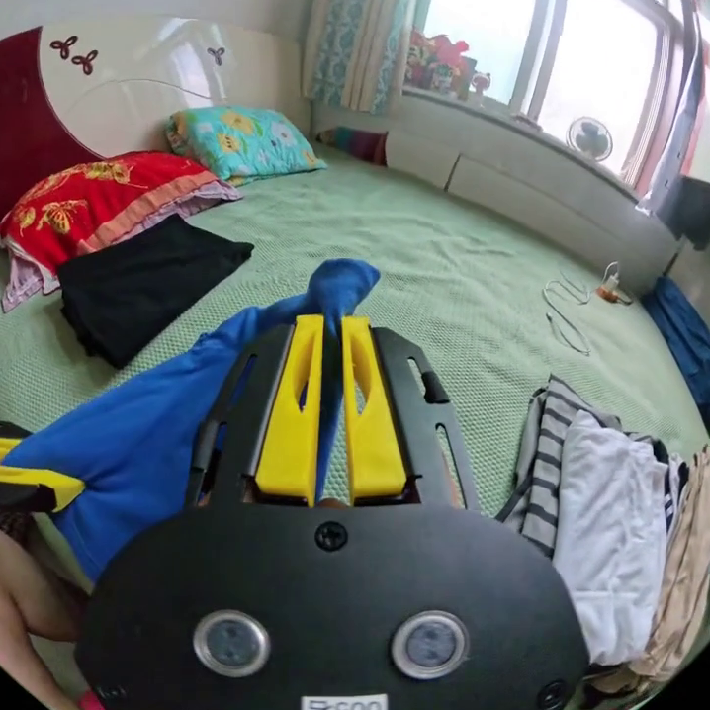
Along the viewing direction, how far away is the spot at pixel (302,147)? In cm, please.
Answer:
85.7 cm or so.
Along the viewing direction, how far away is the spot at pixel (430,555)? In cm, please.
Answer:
4.6 cm or so.
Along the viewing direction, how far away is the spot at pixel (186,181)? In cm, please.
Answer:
51.1 cm or so.
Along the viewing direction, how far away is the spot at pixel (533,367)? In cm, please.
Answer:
42.4 cm or so.
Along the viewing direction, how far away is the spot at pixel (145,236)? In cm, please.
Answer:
39.0 cm or so.
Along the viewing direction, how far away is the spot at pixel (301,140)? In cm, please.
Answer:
86.1 cm or so.
